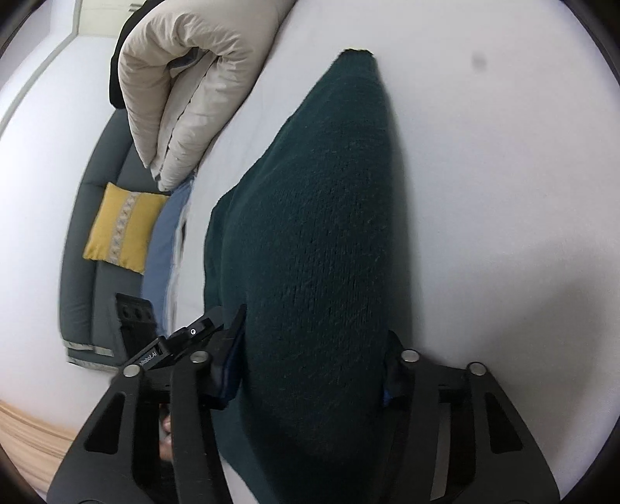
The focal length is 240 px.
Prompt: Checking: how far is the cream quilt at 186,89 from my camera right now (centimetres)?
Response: 44.2

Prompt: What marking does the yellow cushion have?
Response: A pale patterned band

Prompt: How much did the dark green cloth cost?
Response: I can't tell the cloth's price from a photo.

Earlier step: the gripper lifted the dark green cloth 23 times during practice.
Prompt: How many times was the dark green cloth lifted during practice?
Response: 23 times

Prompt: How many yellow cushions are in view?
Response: One

